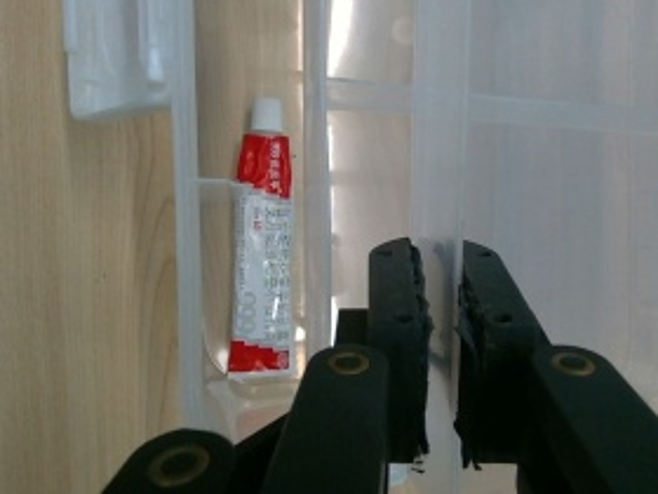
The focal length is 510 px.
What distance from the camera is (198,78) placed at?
0.830 ft

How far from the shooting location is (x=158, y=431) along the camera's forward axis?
0.26 meters

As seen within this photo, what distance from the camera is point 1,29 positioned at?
235 millimetres

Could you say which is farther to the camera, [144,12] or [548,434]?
[144,12]

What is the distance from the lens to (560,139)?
18.3cm

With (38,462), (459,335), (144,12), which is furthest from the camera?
(38,462)

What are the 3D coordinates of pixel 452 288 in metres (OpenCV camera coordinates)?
(0.023, 0.008, 0.094)

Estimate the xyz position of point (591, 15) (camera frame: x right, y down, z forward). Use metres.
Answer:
(0.098, -0.087, 0.180)

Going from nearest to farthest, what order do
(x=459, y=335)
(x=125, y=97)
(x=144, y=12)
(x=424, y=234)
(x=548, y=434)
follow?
1. (x=548, y=434)
2. (x=459, y=335)
3. (x=424, y=234)
4. (x=144, y=12)
5. (x=125, y=97)

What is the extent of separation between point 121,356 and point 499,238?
0.18 meters

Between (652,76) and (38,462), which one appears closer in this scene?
(652,76)

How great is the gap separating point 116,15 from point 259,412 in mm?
188

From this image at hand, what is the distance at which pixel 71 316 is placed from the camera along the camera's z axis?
0.24 m

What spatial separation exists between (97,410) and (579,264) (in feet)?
0.73

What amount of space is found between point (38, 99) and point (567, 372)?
0.25 m

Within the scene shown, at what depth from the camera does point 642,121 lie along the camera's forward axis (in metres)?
0.19

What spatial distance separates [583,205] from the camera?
18.8cm

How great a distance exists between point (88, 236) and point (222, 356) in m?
0.08

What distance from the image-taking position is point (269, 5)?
260mm

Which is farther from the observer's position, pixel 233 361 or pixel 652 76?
pixel 233 361

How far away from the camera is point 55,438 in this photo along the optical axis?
0.24m

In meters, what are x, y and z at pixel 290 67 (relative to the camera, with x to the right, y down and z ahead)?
(-0.019, -0.091, 0.263)
